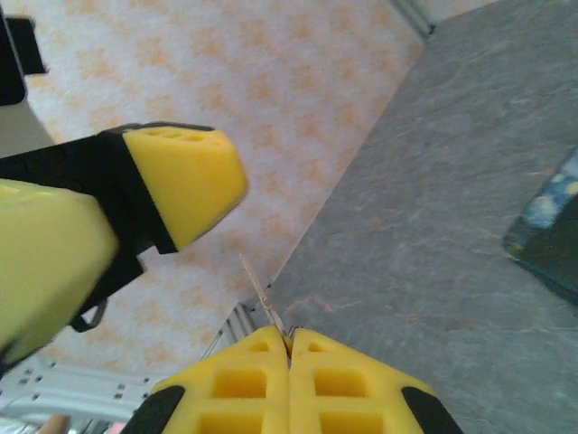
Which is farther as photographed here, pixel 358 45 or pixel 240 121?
pixel 358 45

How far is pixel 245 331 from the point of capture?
0.687 metres

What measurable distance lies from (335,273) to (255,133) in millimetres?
326

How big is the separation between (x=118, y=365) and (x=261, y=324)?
0.317 m

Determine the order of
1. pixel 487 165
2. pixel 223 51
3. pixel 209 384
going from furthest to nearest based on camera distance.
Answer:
pixel 223 51
pixel 487 165
pixel 209 384

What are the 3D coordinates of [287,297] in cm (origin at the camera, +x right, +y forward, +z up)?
(-0.9, 63.1, -14.8)

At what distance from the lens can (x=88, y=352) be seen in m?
0.685

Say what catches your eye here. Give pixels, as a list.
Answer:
- thin metal key (265, 299)

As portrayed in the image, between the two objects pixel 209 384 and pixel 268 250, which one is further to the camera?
pixel 268 250

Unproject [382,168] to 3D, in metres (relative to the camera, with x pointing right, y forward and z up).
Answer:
(0.153, 0.604, 0.078)

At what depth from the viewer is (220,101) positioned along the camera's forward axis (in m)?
0.667

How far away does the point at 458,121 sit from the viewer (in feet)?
1.679

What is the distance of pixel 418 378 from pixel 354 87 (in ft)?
1.942

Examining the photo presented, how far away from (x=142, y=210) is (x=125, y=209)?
0.035ft

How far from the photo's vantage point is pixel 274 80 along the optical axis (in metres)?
0.693

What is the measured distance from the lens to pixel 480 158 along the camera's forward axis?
1.453 ft

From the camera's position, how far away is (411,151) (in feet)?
1.854

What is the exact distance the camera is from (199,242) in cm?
71.3
